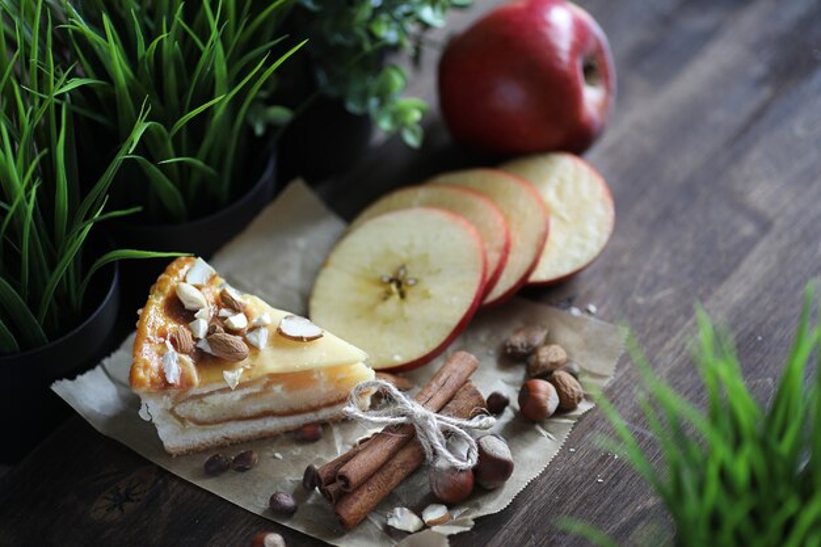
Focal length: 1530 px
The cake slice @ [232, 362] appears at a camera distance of 56.8 cm.
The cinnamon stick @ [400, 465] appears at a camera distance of 56.3 cm.
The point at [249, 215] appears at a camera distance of 64.2 cm.
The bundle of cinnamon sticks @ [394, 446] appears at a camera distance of 56.5 cm.
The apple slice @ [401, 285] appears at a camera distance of 62.4 cm.
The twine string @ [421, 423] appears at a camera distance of 56.1 cm.
